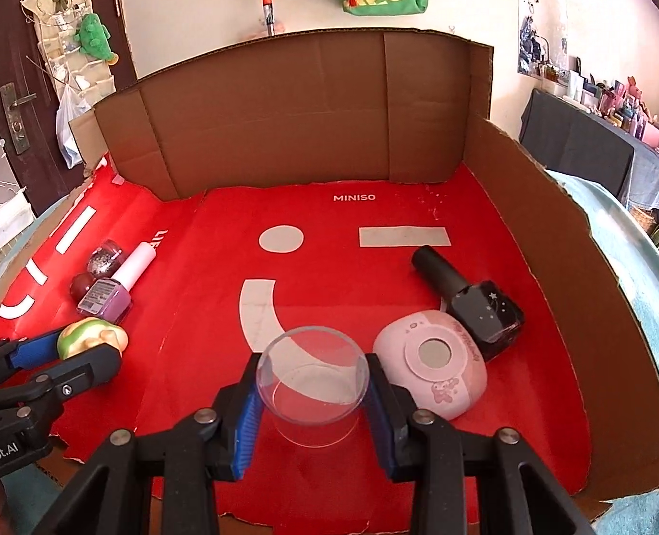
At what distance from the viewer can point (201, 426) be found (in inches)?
2.64

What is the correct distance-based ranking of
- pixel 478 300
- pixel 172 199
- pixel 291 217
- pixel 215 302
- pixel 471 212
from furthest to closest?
pixel 172 199 → pixel 291 217 → pixel 471 212 → pixel 215 302 → pixel 478 300

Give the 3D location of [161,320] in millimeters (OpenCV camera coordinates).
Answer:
(-104, 32, 159)

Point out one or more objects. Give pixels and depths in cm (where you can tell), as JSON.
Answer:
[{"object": "black nail polish bottle", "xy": [471, 300], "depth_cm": 13.3}, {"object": "clear plastic cup", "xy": [312, 381]}]

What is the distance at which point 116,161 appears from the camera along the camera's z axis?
23.9cm

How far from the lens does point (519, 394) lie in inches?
4.28

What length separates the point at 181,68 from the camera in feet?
0.59

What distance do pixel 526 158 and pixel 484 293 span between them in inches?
3.18

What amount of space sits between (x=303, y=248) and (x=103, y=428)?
17.2cm

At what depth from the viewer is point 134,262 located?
0.600ft

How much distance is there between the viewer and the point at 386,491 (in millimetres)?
90

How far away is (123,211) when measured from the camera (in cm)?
23.3

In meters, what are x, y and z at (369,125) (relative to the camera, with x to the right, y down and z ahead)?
(0.033, -0.116, 0.220)

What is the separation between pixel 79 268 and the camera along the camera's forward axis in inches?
7.13

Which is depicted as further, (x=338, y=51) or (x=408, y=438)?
(x=338, y=51)

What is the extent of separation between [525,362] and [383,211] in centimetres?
15.2

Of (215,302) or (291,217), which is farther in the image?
(291,217)

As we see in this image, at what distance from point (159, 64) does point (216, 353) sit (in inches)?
57.49
